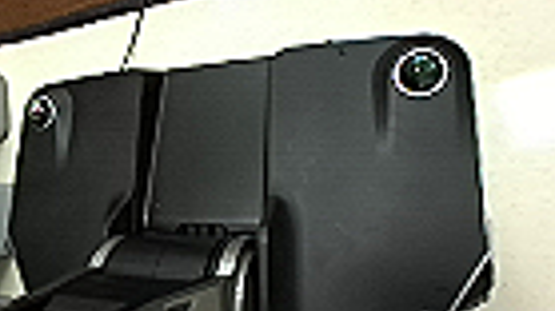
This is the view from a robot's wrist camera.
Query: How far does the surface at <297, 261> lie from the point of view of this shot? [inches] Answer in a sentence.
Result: In this image, the depth of the surface at <297, 261> is roughly 16.3 inches.
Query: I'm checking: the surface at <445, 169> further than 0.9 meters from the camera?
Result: No
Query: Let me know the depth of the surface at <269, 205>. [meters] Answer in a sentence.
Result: In this image, the depth of the surface at <269, 205> is roughly 0.432 meters.
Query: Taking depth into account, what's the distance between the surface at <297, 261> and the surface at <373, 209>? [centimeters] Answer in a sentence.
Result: The vector from the surface at <297, 261> to the surface at <373, 209> has a length of 10.4 centimeters.
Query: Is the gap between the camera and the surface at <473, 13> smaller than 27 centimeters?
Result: No
